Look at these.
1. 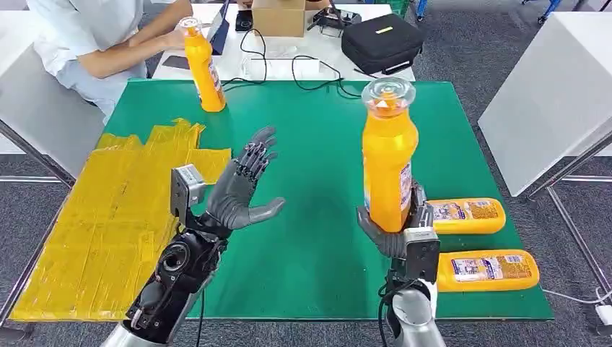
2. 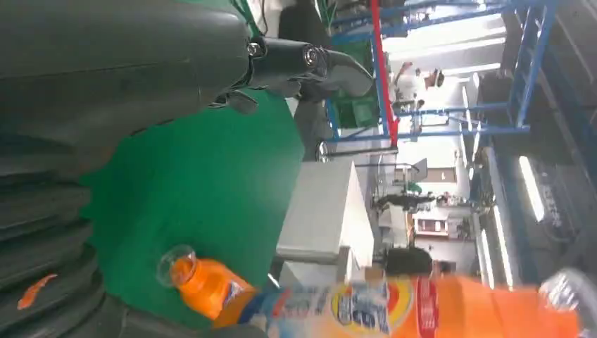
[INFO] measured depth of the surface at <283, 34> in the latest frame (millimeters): 840
